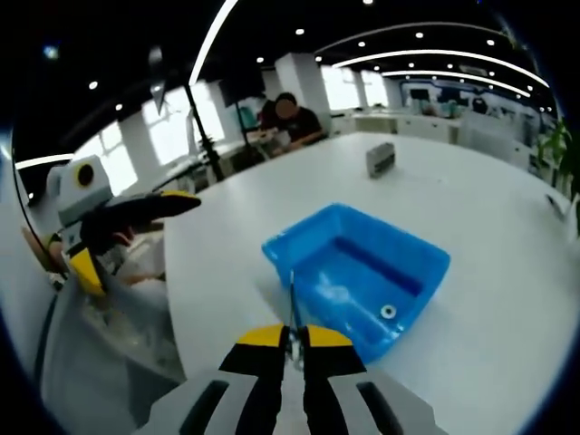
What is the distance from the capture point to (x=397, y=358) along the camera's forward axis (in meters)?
0.12

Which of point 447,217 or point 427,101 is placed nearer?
point 447,217

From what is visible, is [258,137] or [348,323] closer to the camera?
[348,323]

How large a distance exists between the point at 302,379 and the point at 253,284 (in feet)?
0.46

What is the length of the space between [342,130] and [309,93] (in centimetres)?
106.7

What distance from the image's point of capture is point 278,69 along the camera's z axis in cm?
284.5

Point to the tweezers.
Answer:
(292, 304)

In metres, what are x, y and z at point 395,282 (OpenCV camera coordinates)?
(0.114, 0.057, 0.188)

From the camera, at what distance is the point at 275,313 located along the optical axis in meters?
0.20

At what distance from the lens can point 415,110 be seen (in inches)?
122.83

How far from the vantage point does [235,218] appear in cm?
41.2

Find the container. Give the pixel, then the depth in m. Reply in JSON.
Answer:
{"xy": [358, 273], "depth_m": 0.214}

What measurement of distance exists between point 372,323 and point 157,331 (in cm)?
27.1

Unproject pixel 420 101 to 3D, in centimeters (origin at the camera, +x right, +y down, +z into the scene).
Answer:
(289.9, -292.4, 289.2)

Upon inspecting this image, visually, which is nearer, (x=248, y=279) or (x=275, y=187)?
(x=248, y=279)

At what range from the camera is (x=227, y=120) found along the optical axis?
133.11 inches

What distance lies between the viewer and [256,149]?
89.67 inches

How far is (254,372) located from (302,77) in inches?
152.88

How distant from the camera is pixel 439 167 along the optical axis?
423 mm
